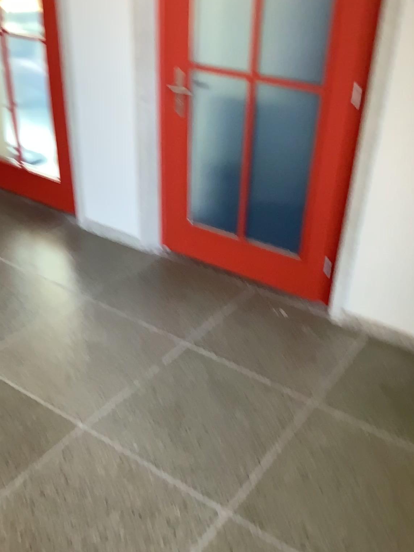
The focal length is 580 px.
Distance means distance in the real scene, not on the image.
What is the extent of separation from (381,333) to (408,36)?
1366mm

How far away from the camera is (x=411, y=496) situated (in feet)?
6.76

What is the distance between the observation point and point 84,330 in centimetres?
287

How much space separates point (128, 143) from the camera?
339cm

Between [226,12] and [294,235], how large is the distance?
173cm

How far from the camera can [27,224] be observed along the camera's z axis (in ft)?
12.7

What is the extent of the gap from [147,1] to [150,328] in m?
1.68

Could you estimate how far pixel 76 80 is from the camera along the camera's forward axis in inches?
133

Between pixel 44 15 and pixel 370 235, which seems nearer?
pixel 370 235

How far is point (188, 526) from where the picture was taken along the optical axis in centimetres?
193

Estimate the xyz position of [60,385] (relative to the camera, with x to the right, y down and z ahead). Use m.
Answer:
(-0.64, 0.47, 2.52)

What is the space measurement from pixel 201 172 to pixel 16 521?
2.31 m

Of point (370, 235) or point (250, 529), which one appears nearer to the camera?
point (250, 529)

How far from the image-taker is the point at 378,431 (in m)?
2.32

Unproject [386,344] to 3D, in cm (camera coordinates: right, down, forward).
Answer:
(89, 34, 283)

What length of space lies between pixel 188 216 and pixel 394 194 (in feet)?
4.55

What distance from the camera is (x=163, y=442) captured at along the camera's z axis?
7.38 feet

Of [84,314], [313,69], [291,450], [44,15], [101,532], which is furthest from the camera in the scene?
[313,69]

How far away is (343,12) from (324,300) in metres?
1.40

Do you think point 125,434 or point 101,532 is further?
point 125,434

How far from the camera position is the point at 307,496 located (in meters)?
2.05

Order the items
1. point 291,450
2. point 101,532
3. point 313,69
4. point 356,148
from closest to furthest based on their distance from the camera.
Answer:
point 101,532 < point 291,450 < point 356,148 < point 313,69

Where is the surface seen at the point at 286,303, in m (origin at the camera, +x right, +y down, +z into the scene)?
(0.43, 0.15, 3.14)
